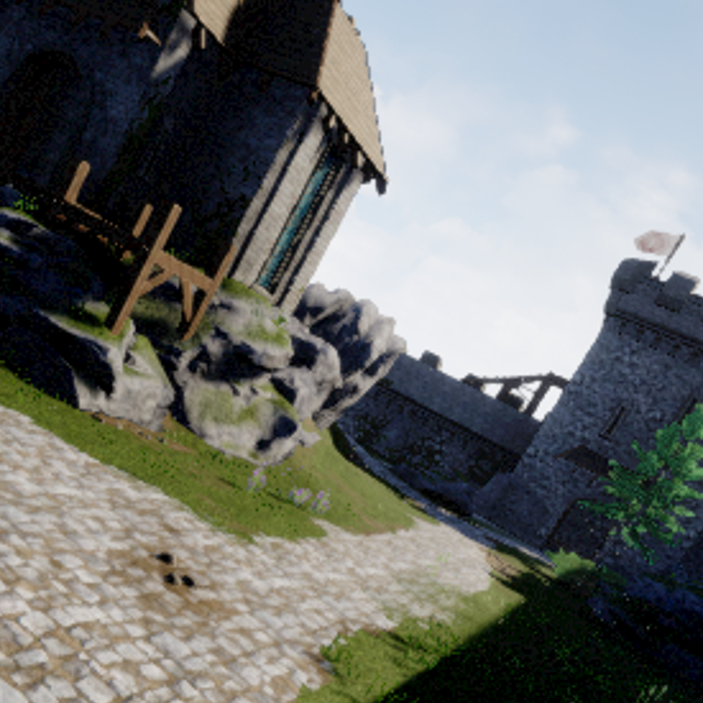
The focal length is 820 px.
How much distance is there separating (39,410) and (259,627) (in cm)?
749

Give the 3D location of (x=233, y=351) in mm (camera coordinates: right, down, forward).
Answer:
(-3315, 71, 22357)

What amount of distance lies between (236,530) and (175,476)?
2.23 meters

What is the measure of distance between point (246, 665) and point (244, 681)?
43 centimetres

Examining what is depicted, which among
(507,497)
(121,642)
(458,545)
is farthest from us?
(507,497)

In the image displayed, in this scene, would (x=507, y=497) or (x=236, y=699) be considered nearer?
(x=236, y=699)

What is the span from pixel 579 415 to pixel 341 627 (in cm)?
4168

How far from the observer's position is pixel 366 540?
21.6m

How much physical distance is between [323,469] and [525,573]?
1221cm

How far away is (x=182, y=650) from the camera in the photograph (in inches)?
339

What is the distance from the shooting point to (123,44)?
914 inches

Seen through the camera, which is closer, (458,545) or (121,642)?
(121,642)

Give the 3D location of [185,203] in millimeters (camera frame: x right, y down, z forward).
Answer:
(-5198, -4398, 25194)

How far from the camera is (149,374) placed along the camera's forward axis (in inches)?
778

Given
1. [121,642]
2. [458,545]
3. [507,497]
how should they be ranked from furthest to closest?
[507,497] > [458,545] > [121,642]

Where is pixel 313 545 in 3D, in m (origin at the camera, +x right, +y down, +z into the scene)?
(-0.88, 4.21, 17.36)

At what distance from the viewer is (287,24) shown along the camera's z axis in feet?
85.1

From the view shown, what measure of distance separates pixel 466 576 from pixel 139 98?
1663cm

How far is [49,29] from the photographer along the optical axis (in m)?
24.2

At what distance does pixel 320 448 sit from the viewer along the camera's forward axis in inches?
1088

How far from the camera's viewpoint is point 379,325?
106 feet

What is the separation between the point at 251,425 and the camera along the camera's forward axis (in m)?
22.9

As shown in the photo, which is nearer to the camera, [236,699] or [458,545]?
[236,699]
